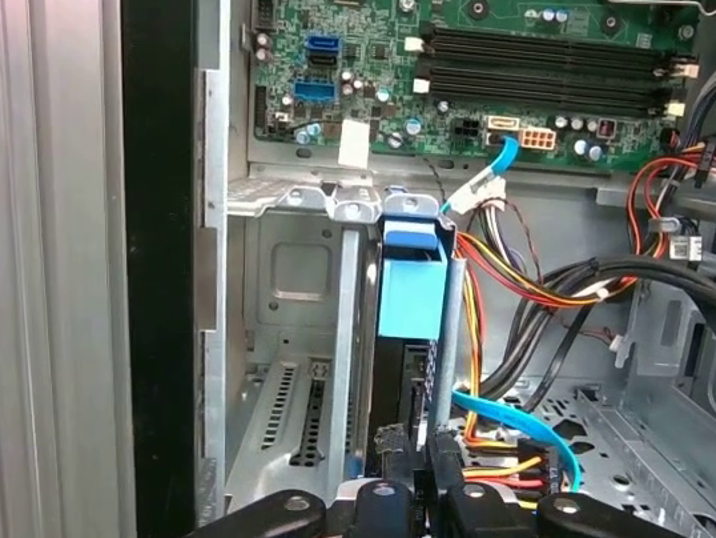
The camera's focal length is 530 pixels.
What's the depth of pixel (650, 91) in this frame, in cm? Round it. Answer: 29 cm.
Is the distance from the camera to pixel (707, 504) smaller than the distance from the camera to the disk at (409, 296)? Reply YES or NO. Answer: NO.
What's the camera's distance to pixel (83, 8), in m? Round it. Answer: 0.30 m.
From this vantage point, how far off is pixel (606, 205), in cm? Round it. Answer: 32 cm.
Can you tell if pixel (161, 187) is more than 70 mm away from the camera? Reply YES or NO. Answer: YES.
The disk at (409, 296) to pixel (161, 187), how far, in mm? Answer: 84 mm.
